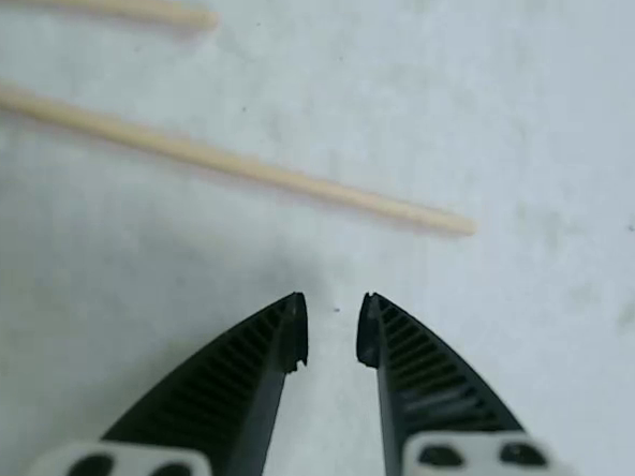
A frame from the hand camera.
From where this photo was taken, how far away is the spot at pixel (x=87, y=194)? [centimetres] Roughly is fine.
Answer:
14
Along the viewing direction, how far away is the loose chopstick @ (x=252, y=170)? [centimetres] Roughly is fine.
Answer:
15
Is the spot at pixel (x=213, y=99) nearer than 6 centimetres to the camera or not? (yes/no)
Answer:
No.
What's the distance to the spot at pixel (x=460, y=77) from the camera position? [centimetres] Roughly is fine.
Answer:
17
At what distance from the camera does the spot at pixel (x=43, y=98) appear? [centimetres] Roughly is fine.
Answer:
13
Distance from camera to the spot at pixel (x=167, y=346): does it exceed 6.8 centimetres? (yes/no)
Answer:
Yes.
